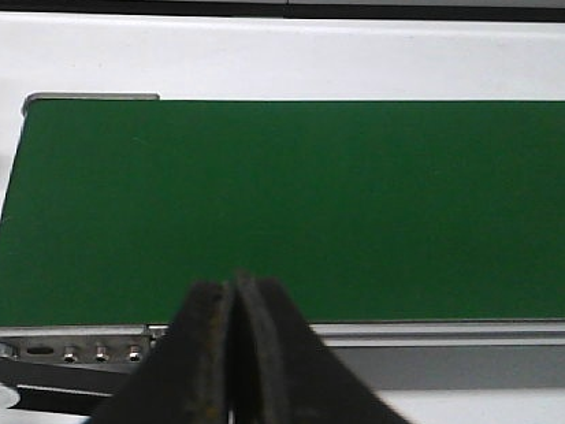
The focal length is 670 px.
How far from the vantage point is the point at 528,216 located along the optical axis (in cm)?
36.9

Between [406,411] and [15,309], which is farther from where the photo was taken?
[406,411]

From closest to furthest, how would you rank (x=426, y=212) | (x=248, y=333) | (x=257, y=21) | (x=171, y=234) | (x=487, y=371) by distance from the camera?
(x=248, y=333), (x=171, y=234), (x=426, y=212), (x=487, y=371), (x=257, y=21)

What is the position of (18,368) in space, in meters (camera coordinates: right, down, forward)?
(-0.112, 0.067, 0.285)

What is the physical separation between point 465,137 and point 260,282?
315 mm

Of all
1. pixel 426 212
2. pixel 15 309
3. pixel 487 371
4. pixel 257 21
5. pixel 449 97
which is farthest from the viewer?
pixel 257 21

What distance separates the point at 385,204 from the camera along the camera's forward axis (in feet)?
1.193

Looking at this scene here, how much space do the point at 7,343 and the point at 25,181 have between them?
93 millimetres

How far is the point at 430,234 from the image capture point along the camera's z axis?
354 mm

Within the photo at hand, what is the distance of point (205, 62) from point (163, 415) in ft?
1.565

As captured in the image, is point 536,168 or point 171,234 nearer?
point 171,234

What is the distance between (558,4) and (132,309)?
477mm

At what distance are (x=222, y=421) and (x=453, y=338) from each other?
27.5 cm

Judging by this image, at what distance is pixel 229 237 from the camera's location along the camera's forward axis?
339 mm

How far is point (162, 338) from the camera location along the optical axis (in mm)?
91

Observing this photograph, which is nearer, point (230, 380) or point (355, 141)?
point (230, 380)

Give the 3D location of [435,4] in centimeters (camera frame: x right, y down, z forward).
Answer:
(13.1, -17.8, 58.4)

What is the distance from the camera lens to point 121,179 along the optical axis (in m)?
0.354

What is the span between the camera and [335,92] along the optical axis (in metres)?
0.520

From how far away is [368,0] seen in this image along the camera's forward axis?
1.884 feet

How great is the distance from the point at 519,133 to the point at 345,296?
162 mm

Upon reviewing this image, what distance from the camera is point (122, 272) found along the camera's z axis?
319 mm

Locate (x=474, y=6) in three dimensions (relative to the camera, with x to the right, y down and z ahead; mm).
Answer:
(164, -178, 589)
